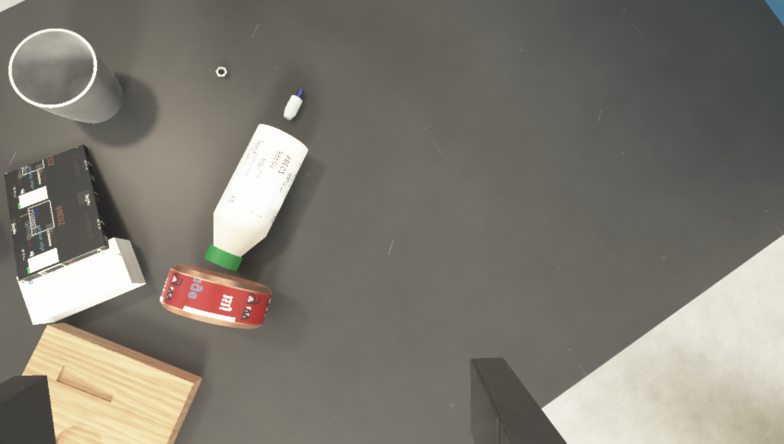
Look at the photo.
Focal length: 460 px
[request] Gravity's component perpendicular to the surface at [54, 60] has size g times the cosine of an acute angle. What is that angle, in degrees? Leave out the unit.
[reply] 81
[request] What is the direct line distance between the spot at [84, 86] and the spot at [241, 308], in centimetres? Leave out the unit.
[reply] 28
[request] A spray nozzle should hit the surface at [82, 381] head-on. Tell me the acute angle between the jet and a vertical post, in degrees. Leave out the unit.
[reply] 0
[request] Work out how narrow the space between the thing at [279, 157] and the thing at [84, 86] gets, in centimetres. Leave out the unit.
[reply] 13
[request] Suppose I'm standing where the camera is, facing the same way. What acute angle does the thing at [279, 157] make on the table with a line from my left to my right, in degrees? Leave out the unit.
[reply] 66
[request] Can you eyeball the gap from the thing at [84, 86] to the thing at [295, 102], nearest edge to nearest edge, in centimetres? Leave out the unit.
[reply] 15
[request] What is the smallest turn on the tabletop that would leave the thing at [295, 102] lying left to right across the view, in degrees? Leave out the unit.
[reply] 66
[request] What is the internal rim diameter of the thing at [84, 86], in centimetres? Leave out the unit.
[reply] 7
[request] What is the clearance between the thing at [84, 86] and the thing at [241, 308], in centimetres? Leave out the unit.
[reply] 16
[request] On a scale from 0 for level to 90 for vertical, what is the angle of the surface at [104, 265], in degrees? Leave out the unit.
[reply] 0
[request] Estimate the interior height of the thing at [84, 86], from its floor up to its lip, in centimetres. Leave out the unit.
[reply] 6
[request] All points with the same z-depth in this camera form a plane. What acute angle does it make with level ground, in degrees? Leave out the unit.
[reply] 9
